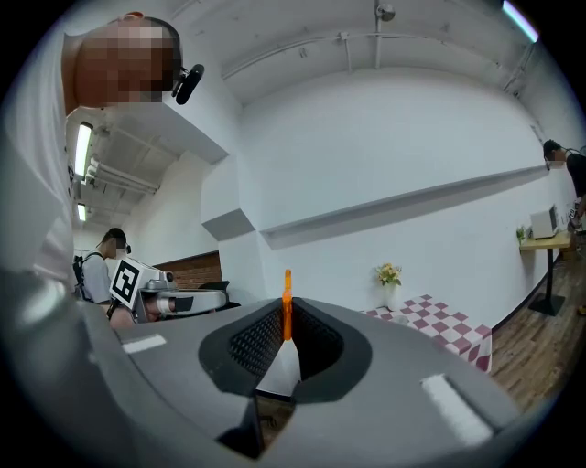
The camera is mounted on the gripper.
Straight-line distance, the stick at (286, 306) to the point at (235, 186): 972 mm.
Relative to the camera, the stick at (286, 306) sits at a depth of 100 mm.
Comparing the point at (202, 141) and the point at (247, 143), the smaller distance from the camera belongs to the point at (202, 141).
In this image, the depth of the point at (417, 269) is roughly 766 mm.
